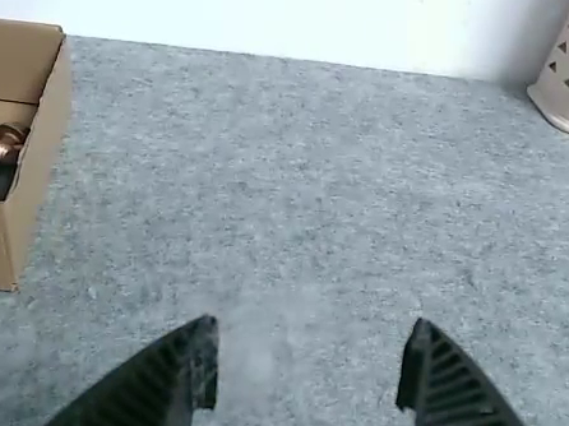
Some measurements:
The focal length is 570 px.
In three-dimensional space, how far apart are the spot at column 396, row 183 and the spot at column 459, row 264? I need it in centimetres.
Answer: Just about 7.0 cm.
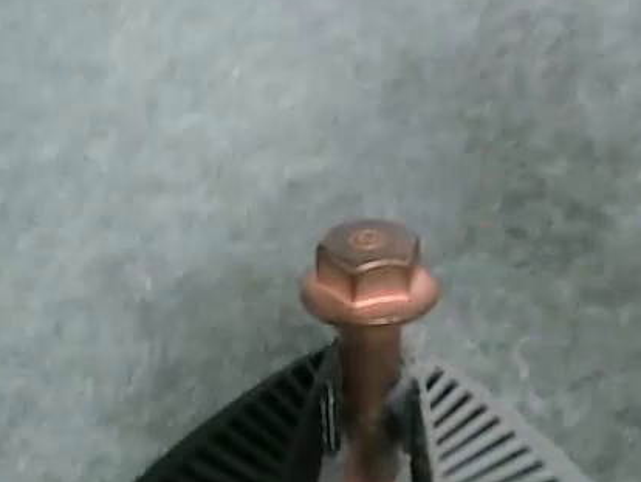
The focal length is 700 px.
In three-dimensional space, how far apart are the copper hex-flange bolt at pixel column 367, row 275 and the spot at column 559, row 476? I need it in centimetres.
Answer: Just about 3.8 cm.
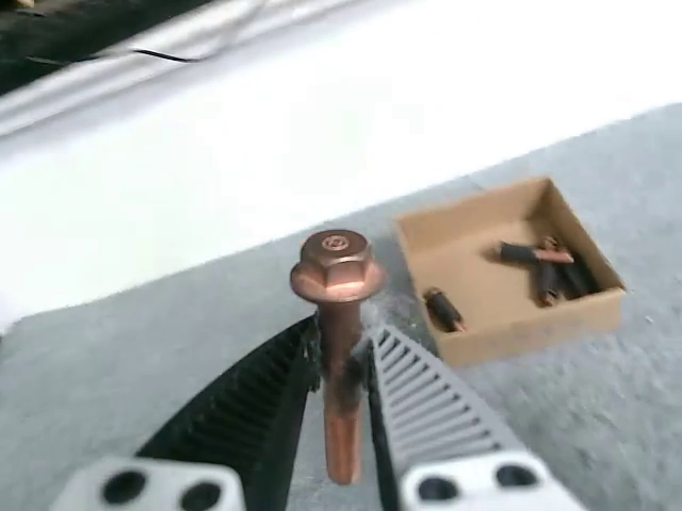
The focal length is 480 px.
In three-dimensional space, how far apart are the copper bolt at pixel column 339, row 279 and the spot at column 671, row 187? I need it in centimetres.
Answer: Just about 51.3 cm.
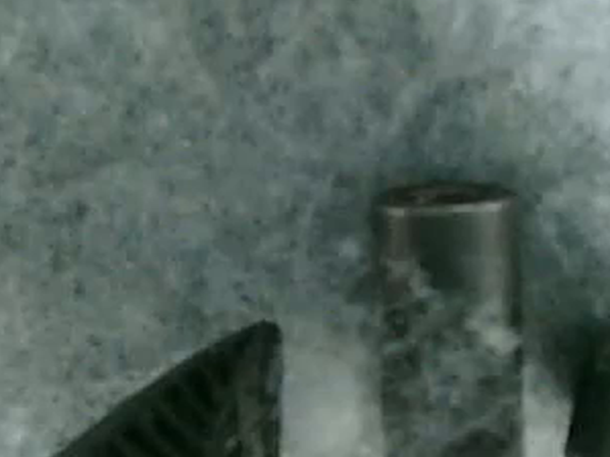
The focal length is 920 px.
In three-dimensional space, how far apart are the short dark sleeve at pixel column 447, row 329 and the spot at column 423, row 172? I need it in centimetres.
Answer: Just about 2.1 cm.
